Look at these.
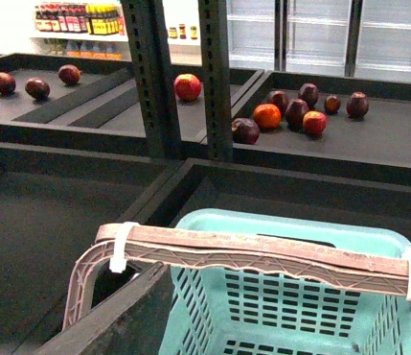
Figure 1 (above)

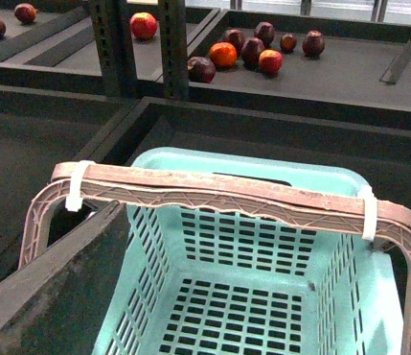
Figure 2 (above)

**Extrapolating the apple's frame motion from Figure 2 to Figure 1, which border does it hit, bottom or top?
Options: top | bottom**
bottom

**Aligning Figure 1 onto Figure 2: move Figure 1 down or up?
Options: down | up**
up

